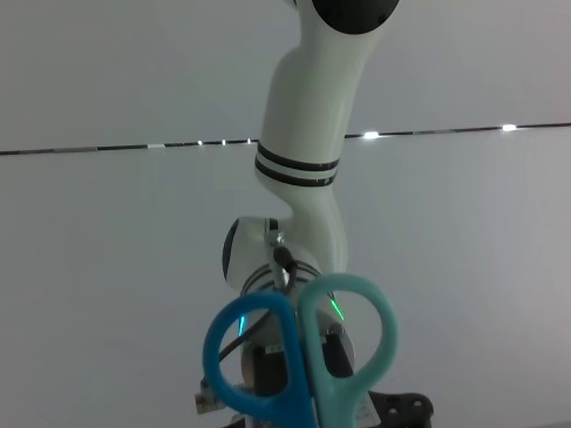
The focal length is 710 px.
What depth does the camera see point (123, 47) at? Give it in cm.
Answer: 74.5 cm
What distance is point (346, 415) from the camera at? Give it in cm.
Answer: 35.2 cm
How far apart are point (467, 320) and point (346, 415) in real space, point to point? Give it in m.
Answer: 0.596 m
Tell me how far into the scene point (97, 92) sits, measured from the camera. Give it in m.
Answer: 0.753 m
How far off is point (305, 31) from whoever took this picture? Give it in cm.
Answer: 44.3 cm
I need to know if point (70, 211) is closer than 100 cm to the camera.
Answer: yes
